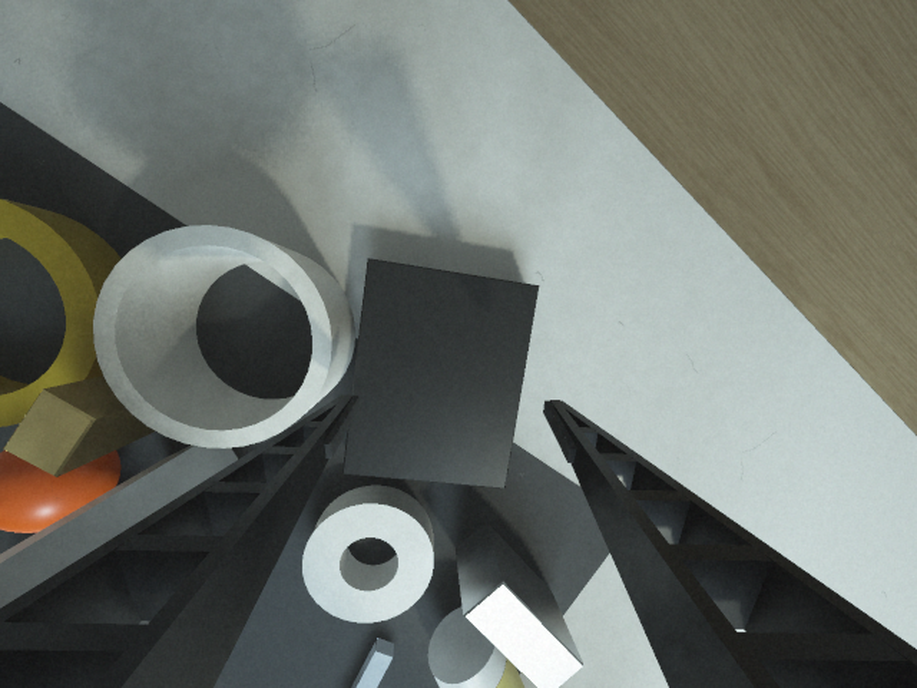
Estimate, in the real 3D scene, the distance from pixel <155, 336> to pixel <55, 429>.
About 4.7 cm.
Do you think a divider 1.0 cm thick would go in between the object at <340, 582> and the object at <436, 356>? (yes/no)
Yes.
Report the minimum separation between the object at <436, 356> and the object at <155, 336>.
About 0.5 cm.
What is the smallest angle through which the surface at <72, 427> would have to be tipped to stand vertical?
About 90°.
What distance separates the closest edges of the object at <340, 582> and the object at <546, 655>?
About 1.4 cm.
